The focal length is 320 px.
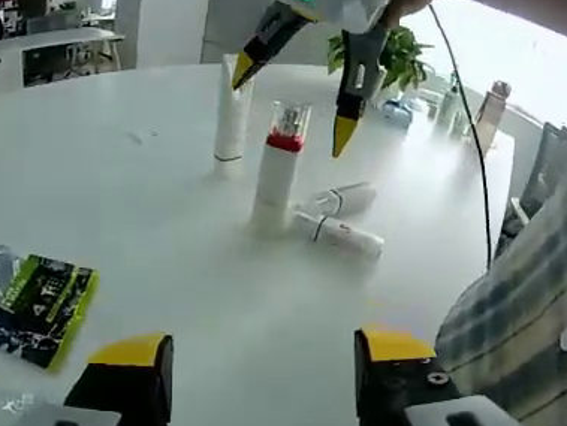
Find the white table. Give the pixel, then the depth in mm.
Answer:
(109, 202), 367 mm

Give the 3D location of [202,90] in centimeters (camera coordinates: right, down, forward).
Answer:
(-22.9, -35.1, 83.8)

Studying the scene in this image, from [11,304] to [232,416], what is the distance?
0.228 meters

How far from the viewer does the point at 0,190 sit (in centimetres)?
32.3

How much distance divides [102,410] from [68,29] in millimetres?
3793

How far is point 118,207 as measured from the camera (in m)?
0.365

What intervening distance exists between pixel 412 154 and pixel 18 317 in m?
0.814

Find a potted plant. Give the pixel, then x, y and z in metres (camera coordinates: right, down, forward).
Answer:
(412, 60), at (0.478, -0.540, 0.984)

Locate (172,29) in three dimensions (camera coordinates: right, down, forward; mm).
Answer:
(-967, -1635, 2347)

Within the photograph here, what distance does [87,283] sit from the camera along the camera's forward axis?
26.0 centimetres

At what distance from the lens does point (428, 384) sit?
73 mm

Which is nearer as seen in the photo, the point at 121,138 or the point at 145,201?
the point at 145,201

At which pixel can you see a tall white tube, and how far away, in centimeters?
[232, 109], 40.8 centimeters

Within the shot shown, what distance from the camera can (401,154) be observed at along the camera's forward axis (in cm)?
72.3

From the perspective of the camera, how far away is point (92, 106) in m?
0.615

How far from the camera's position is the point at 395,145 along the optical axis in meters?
0.766

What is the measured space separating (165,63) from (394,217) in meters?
2.760

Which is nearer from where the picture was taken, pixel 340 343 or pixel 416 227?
pixel 340 343

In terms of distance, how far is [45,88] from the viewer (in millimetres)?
684

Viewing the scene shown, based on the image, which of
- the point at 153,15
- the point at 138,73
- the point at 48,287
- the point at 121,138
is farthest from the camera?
the point at 153,15
